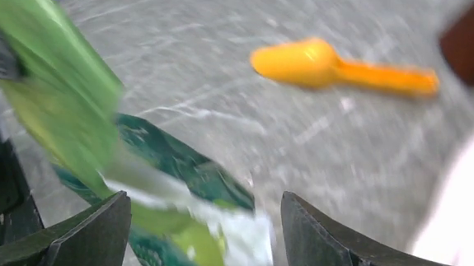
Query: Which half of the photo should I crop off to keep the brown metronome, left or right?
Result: Left.
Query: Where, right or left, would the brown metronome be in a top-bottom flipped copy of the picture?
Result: Right.
